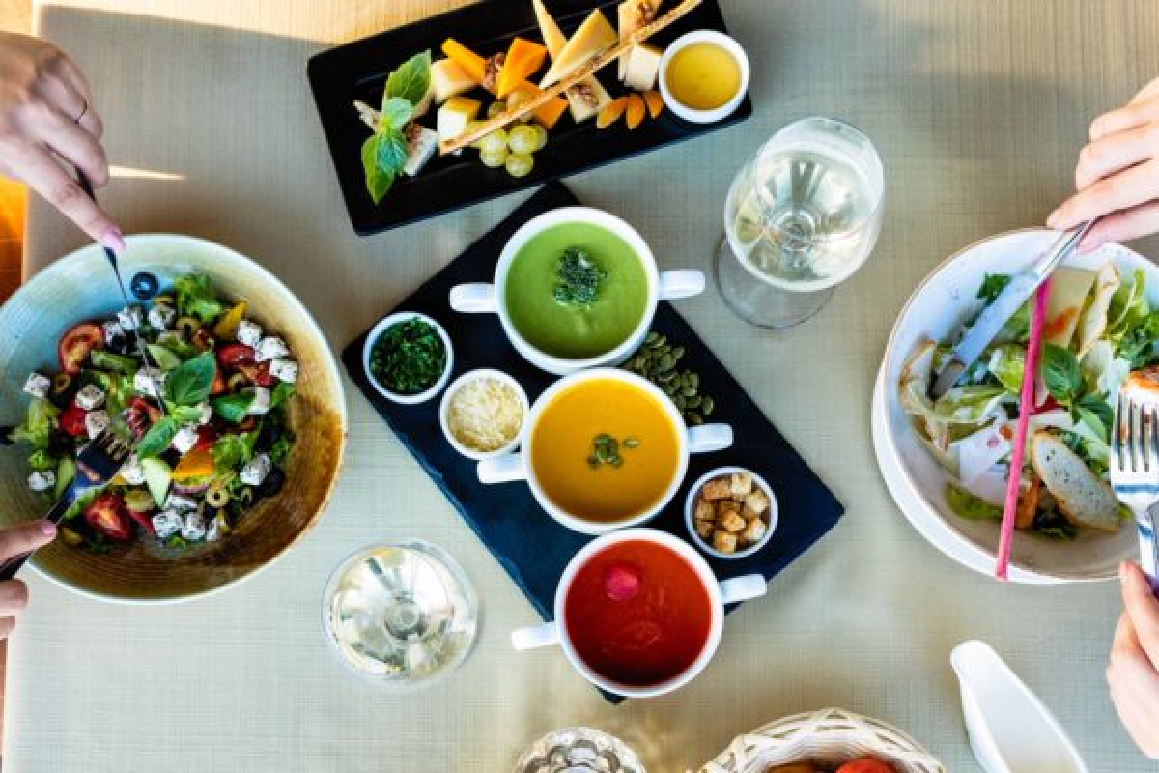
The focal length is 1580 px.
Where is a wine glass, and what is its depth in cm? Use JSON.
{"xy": [798, 221], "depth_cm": 101.7}
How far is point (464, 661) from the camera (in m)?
1.026
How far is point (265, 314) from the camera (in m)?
1.027
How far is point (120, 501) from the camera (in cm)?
101.2
